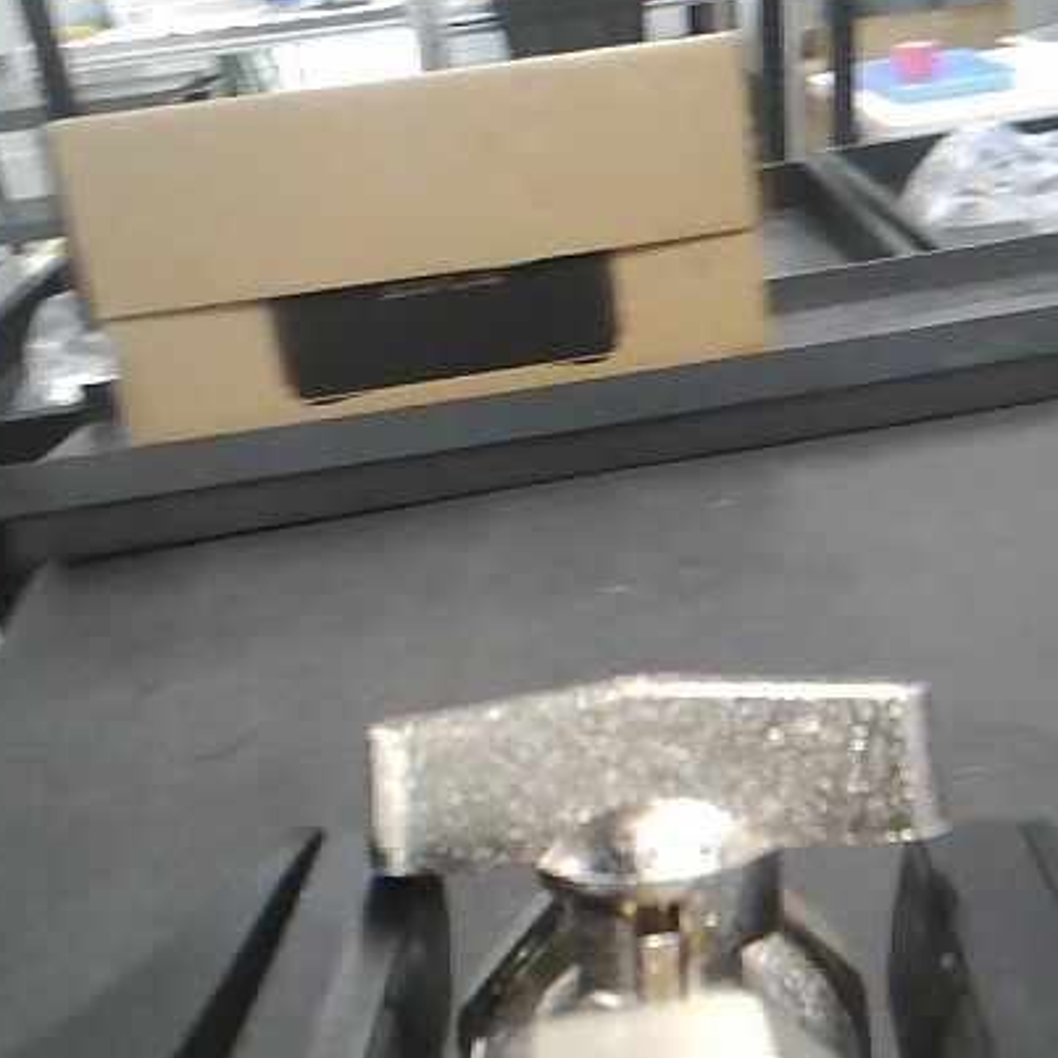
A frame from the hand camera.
Is the cardboard box at (x=314, y=253) skinnier than 400mm? Format: JSON
Answer: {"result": true}
Horizontally speaking, does the cardboard box at (x=314, y=253) need to move left or right to be in the middle of the image? Format: JSON
Answer: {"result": "right"}
